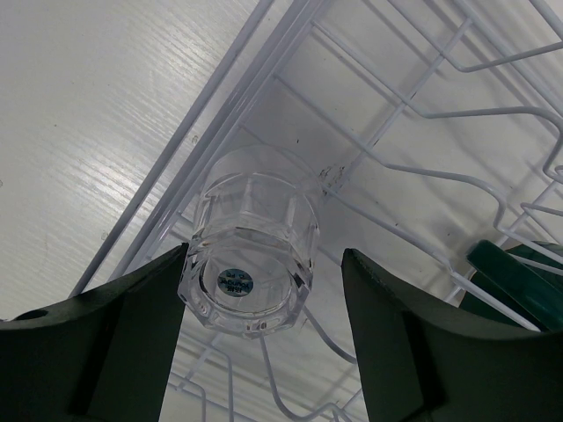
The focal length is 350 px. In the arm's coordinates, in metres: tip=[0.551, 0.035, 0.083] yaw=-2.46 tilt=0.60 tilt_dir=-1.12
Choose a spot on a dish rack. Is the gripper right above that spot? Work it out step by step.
Dish rack: pixel (318, 92)
Spot straight below the gripper: (266, 254)
Offset right in the picture ~ 0.035 m
Offset up in the picture ~ 0.069 m
Picture right, in the arm's axes = (cos(yaw), sin(yaw)) = (cos(-2.46), sin(-2.46)) = (-0.777, -0.630)
Picture up, in the arm's axes = (-sin(yaw), cos(yaw)) = (0.630, -0.777)
Move = offset right * picture right + offset up * picture up = 0.035 * (-0.777, -0.630) + 0.069 * (0.630, -0.777) = (0.016, -0.076) m
Goal = tip + move = (0.551, 0.035) + (0.016, -0.076) = (0.567, -0.041) m
Distance to move = sqrt(0.016**2 + (-0.076)**2) = 0.078 m
Lined up (within 0.02 m)? 0.078 >= 0.02, so no
